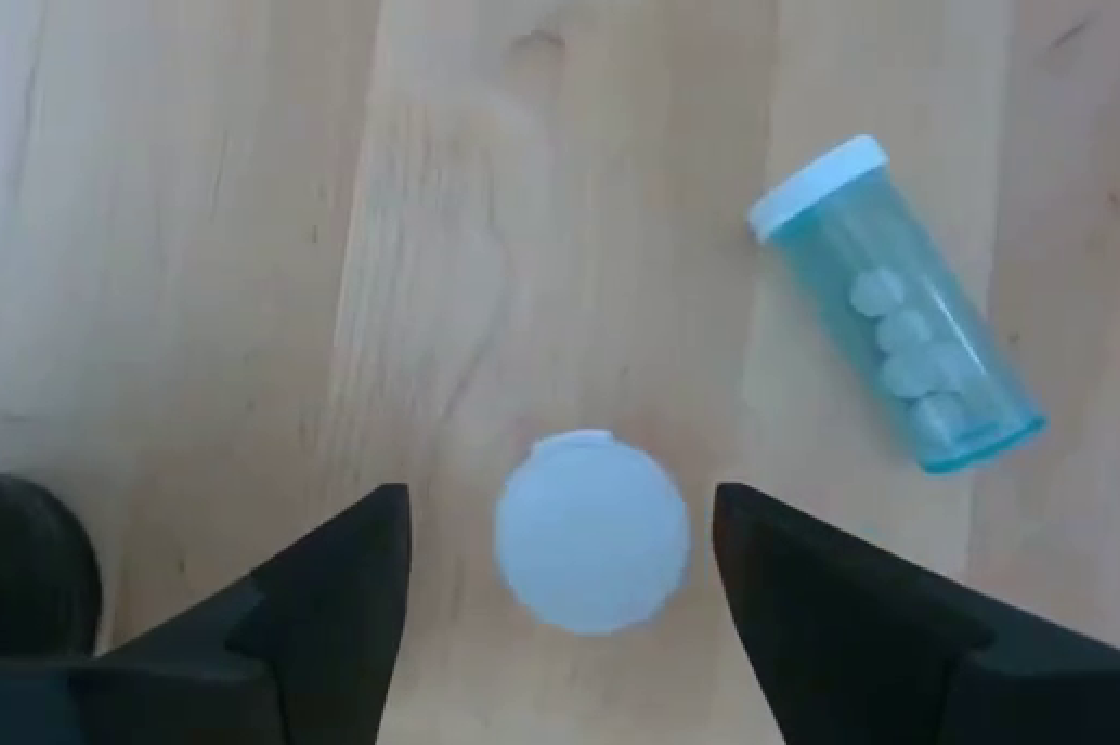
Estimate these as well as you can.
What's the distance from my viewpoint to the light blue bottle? About 12.8cm.
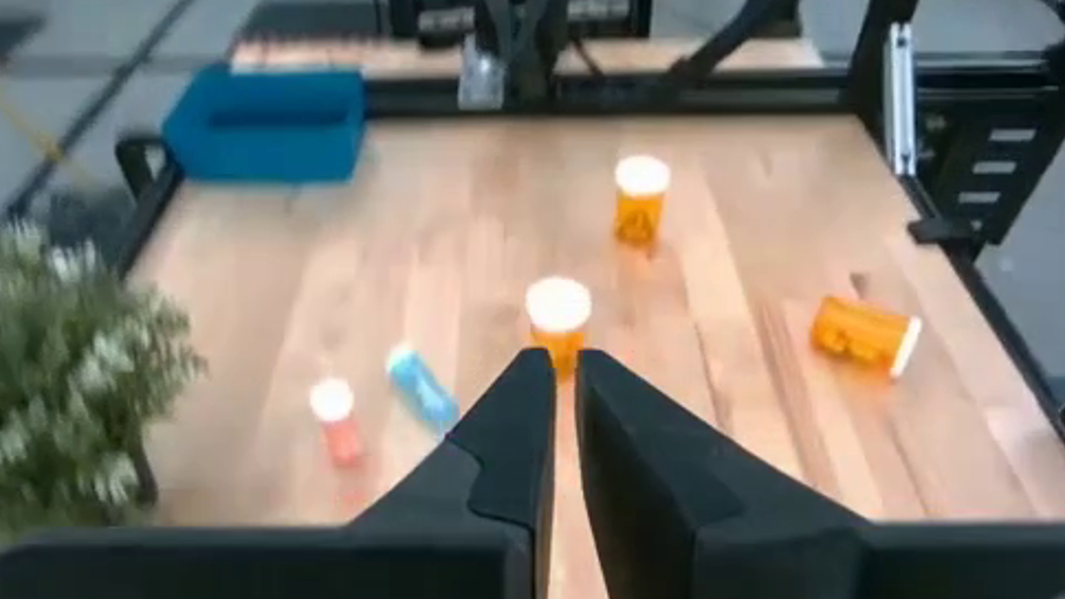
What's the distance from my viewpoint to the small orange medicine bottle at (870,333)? About 51.7cm.
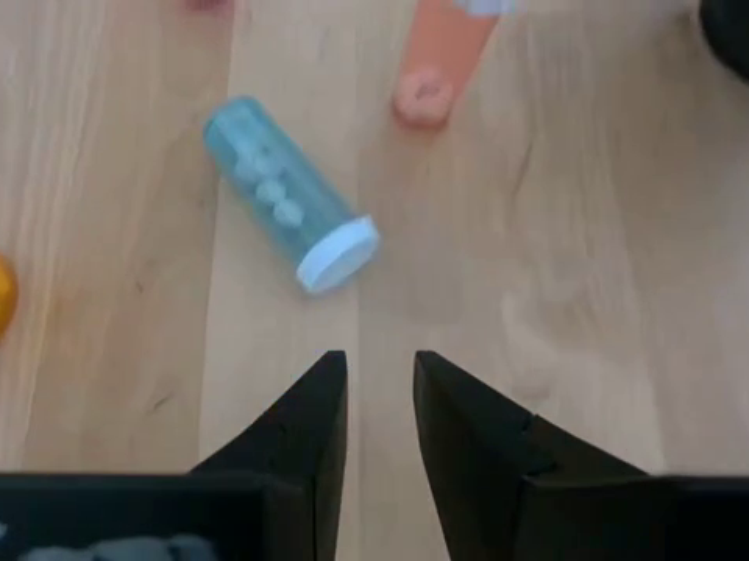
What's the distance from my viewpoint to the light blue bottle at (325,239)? About 13.8cm.
